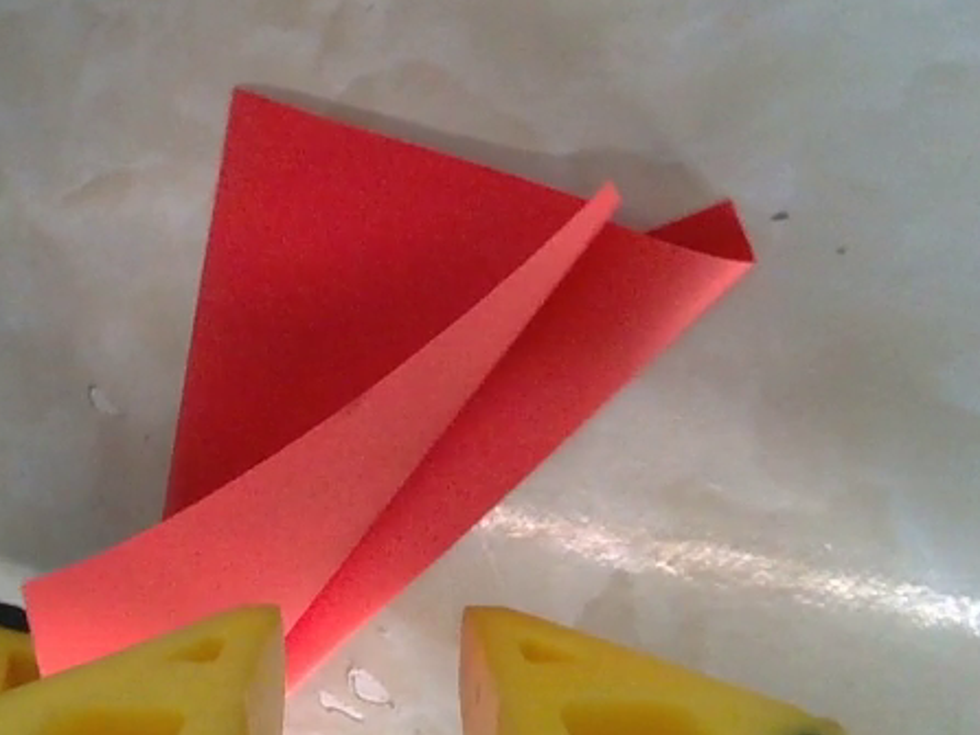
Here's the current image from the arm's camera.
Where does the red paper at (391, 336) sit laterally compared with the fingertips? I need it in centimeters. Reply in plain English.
Measured left/right from the fingertips, the red paper at (391, 336) sits 0.3 centimeters right.
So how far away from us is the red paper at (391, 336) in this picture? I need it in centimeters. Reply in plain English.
From the viewpoint of this photo, the red paper at (391, 336) is 14.5 centimeters away.
